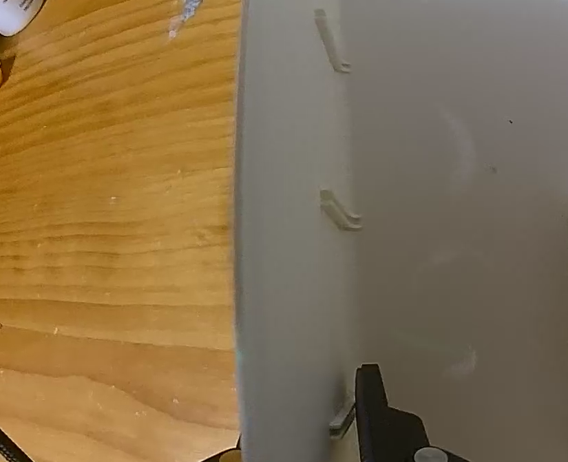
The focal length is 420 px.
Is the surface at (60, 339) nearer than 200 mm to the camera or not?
Nope.

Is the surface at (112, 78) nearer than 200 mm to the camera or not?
Nope.

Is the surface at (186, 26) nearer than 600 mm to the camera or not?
Yep.

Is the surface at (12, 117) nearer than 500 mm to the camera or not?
Yep.

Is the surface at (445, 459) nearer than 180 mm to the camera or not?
Yep.

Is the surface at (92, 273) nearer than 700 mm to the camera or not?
Yep.

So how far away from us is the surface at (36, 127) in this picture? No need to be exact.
Approximately 359 mm.

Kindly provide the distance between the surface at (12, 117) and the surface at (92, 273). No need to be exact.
Approximately 219 mm.

